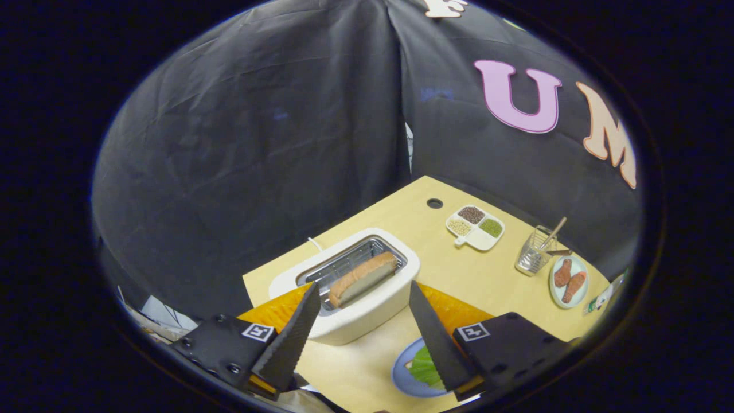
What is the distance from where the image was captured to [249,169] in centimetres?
51.9

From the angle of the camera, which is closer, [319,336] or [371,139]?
[319,336]

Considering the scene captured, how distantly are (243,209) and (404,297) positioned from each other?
62.6cm

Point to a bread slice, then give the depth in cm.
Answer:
(363, 279), 18.4 cm

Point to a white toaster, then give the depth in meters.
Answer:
[367, 310], 0.190 meters

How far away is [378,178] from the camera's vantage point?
81.9 centimetres

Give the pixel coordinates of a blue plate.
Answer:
(399,369)

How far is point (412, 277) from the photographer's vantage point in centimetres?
22.4

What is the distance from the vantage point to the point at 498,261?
0.39 meters

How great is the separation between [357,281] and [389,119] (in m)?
0.71

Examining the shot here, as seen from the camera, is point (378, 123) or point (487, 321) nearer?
point (487, 321)

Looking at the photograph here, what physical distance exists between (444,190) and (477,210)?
17.8cm

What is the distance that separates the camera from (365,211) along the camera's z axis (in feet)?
1.99

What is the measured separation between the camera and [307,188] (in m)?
0.68

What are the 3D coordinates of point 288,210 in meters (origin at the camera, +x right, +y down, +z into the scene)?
(-0.325, -0.013, 0.680)

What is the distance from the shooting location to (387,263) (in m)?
0.19

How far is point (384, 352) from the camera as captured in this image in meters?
0.26

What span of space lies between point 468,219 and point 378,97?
0.60 m

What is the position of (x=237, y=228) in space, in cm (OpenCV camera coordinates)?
(-52.0, 6.5, 58.9)

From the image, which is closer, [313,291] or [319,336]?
[313,291]
